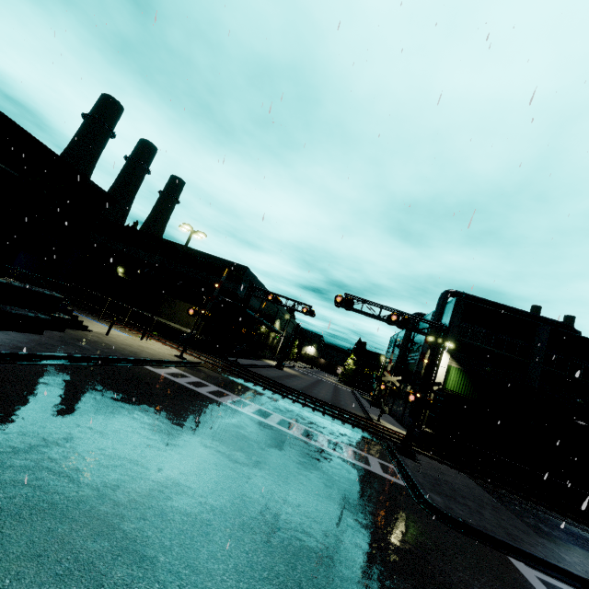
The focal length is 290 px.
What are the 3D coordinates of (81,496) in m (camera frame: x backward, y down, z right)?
(-5.31, 3.64, -3.84)

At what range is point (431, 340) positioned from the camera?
3142 cm

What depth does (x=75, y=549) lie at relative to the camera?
4266mm

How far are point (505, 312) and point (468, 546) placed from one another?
26795 millimetres

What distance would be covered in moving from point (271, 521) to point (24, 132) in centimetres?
2698

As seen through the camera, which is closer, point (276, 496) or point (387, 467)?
point (276, 496)

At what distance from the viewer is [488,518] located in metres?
12.3

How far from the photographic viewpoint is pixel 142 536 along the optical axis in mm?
4965

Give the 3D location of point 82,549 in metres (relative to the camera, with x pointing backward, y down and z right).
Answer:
(-4.31, 3.74, -3.10)

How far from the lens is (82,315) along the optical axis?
984 inches

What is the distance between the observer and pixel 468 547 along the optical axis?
9.52 metres

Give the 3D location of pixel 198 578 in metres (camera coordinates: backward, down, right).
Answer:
(-4.58, 4.42, -1.50)

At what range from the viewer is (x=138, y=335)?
84.2ft

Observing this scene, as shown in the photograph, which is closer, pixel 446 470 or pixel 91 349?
pixel 91 349

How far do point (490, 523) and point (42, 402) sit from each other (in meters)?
16.6

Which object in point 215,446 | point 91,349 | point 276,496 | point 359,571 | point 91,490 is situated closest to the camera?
point 91,490

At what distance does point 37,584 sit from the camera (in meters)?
3.63

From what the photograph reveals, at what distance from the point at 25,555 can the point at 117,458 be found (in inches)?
119

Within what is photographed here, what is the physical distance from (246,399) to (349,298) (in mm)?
9925

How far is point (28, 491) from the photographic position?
4957mm

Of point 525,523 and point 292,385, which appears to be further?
point 292,385

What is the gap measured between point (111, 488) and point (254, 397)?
566 inches

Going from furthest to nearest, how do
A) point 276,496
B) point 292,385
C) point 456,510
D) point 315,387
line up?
point 315,387
point 292,385
point 456,510
point 276,496
